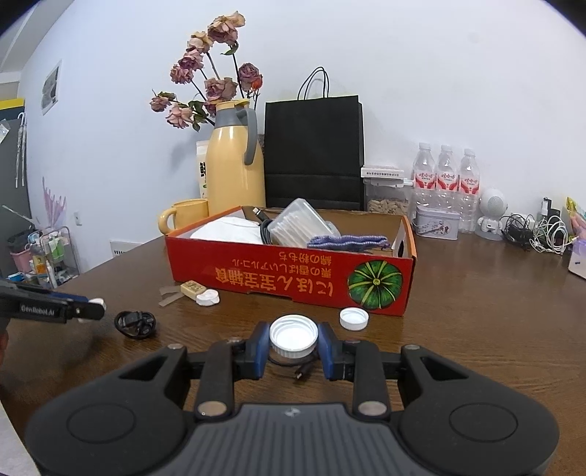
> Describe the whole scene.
A dark wooden table holds an open box filled with assorted items, with a pitcher of flowers, a mug, a bag with handles, water bottles and clear containers around it. Black gripper fingers reach in from the bottom of the view, and a few small objects lie on the table between them and the box. Another robot gripper reaches in from the left.
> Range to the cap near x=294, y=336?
12.2 centimeters
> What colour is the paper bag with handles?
Black
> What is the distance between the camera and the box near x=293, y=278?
31.2 centimeters
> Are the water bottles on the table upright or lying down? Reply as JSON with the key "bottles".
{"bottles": "upright"}
